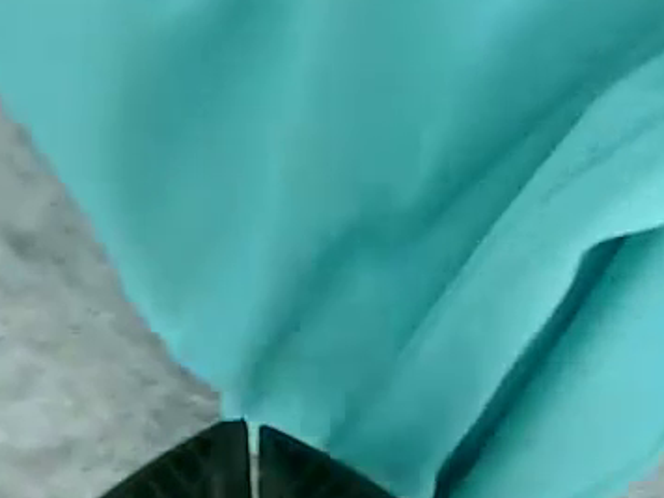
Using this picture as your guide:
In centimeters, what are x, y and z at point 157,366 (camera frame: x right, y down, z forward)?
(-3.3, 2.3, 15.9)

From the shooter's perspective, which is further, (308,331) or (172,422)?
(172,422)

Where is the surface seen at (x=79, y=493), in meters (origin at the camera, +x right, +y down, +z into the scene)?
(-0.052, 0.050, 0.167)

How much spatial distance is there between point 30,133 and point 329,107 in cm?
5.5

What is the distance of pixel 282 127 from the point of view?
0.410 ft

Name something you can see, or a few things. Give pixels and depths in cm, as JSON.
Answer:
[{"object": "teal shirt", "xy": [450, 137], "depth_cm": 12.7}]

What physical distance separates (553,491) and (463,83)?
0.206ft

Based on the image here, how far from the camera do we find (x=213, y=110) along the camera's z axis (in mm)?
128

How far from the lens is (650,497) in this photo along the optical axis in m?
0.172

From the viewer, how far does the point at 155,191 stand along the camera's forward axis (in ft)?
0.443

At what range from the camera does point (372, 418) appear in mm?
130

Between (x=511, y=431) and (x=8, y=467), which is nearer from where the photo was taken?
(x=511, y=431)

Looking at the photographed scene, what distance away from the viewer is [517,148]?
0.128 meters

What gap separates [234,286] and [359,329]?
0.85 inches

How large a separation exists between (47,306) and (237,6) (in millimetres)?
68

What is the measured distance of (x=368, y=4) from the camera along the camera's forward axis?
0.120m

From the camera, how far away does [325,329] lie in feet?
0.443
